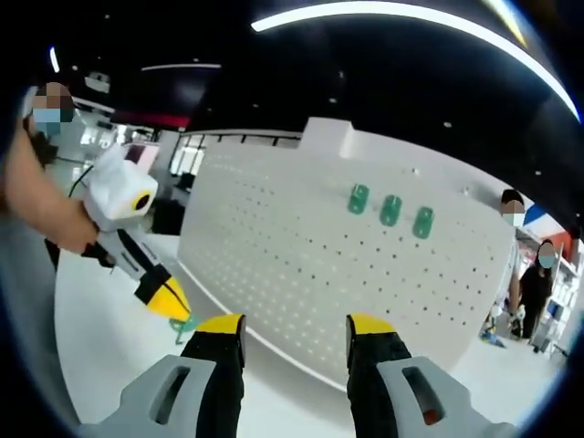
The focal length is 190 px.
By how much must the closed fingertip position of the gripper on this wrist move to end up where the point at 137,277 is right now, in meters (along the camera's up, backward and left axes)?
(0.005, -0.007, 0.163)

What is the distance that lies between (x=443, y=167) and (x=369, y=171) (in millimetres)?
2783

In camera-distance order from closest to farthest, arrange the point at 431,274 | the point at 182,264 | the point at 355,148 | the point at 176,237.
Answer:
the point at 431,274
the point at 182,264
the point at 176,237
the point at 355,148

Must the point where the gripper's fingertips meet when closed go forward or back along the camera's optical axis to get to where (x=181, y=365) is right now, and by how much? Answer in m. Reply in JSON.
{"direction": "back", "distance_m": 0.082}

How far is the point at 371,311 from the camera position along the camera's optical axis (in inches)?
9.77

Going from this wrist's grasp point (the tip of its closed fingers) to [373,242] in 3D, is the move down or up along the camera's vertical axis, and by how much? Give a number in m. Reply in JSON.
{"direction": "up", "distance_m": 0.032}

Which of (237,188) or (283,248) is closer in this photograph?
(283,248)

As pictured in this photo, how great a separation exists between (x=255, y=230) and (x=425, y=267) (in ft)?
0.971

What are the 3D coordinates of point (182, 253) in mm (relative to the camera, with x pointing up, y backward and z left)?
(-82, -496, 333)

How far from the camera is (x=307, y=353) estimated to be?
28.9 cm

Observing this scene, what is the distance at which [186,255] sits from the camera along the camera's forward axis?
481mm

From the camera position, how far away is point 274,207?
346 millimetres

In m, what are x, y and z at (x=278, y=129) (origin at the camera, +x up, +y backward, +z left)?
(2.020, -3.690, 0.346)

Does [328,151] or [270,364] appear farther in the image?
[328,151]

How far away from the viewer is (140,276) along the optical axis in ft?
0.454

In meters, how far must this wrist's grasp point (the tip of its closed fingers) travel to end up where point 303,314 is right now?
0.196

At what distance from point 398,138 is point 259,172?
2848 mm

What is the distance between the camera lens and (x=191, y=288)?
41.3 cm

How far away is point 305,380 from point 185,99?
3.235 feet

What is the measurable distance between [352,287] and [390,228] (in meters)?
0.102

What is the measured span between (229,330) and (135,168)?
180mm

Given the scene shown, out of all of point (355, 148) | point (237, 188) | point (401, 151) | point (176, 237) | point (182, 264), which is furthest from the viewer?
point (355, 148)

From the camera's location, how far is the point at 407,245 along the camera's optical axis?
0.234 meters

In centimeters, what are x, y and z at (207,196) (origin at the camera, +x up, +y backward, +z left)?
(7.3, -45.1, 22.2)

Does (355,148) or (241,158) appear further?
(355,148)

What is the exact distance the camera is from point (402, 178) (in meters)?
0.243

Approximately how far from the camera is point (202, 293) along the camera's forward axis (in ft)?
1.365
